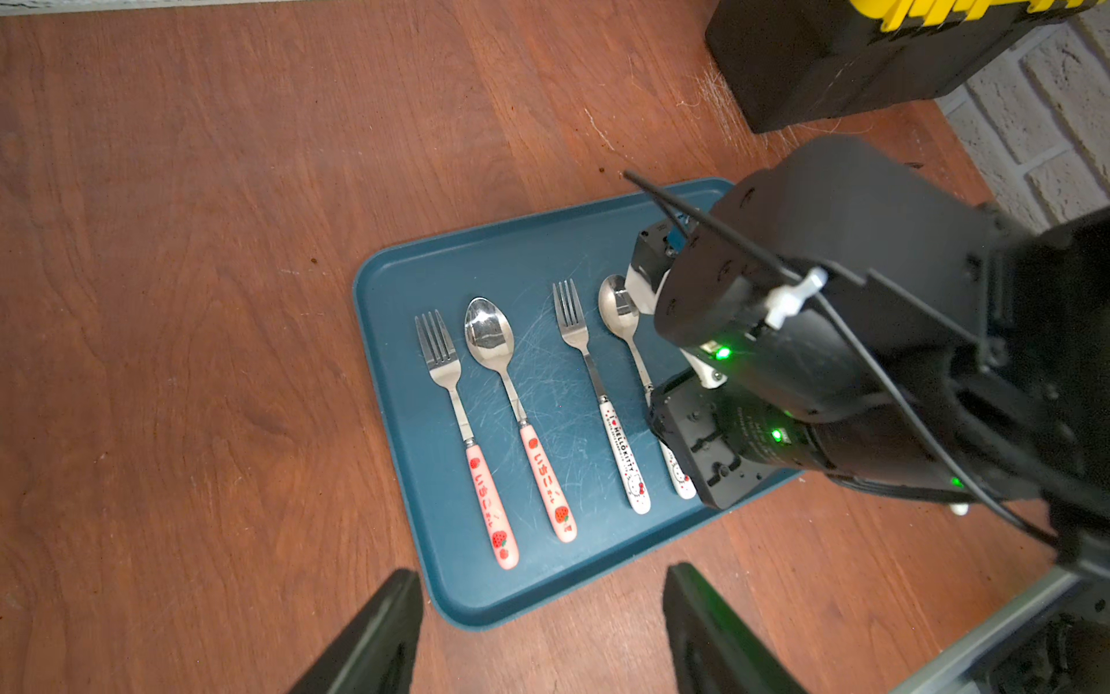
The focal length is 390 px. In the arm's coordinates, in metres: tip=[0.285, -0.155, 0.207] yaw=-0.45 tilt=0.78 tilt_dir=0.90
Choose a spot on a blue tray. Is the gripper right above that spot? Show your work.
Blue tray: at (576, 242)
Where the gripper would land: (492, 511)
Gap right in the picture ≈ 0.069 m
Gap up in the picture ≈ 0.212 m
Picture right, in the arm's axes = (cos(yaw), sin(yaw)) = (cos(-0.45), sin(-0.45)) = (0.900, -0.435)
Picture up, in the arm's axes = (-sin(yaw), cos(yaw)) = (0.435, 0.900)
Move = gap right × picture right + gap up × picture up = 0.069 × (0.900, -0.435) + 0.212 × (0.435, 0.900) = (0.154, 0.161) m
Target = tip + move = (0.285, -0.155) + (0.154, 0.161) = (0.439, 0.006) m
Length of the move = √(0.154² + 0.161²) = 0.223 m
Lined up (within 0.02 m)? 0.223 ≥ 0.02, so no
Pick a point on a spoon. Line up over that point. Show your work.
Spoon: at (487, 328)
Where the gripper would land: (492, 511)
Gap right in the picture ≈ -0.008 m
Gap up in the picture ≈ 0.123 m
Picture right, in the arm's axes = (cos(yaw), sin(yaw)) = (cos(-0.45), sin(-0.45)) = (0.900, -0.435)
Picture up, in the arm's axes = (-sin(yaw), cos(yaw)) = (0.435, 0.900)
Move = gap right × picture right + gap up × picture up = -0.008 × (0.900, -0.435) + 0.123 × (0.435, 0.900) = (0.046, 0.114) m
Target = tip + move = (0.285, -0.155) + (0.046, 0.114) = (0.331, -0.041) m
Length of the move = √(0.046² + 0.114²) = 0.123 m
Lined up to begin with (within 0.02 m)? 0.123 ≥ 0.02, so no
